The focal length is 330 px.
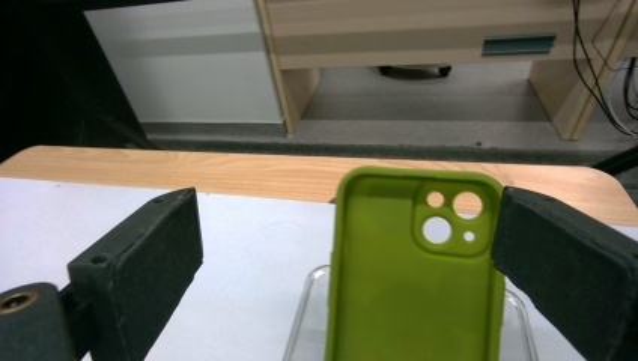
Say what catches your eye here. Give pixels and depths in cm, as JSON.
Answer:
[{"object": "green phone case", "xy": [413, 277], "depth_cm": 15.4}]

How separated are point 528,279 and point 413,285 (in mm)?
77

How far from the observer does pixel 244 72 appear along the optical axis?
138.1cm

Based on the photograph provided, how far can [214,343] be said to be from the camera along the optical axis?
0.22m

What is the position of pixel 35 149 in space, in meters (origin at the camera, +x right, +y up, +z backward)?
(-0.451, 0.048, -0.517)

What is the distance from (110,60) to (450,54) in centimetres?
146.3

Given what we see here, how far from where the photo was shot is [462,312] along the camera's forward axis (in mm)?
148

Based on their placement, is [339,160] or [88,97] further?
[88,97]

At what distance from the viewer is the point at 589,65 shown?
107.2cm

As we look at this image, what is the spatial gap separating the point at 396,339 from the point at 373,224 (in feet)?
0.18

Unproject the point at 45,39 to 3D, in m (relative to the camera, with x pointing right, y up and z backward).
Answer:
(-0.936, 0.480, -1.116)

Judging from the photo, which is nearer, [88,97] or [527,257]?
[527,257]

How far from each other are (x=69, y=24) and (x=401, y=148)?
1306 mm

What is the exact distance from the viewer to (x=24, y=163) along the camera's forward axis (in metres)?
0.49

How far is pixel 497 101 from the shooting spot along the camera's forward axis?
1570 mm

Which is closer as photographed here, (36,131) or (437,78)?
(36,131)

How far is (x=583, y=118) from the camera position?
1220mm

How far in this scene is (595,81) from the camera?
1.10 metres
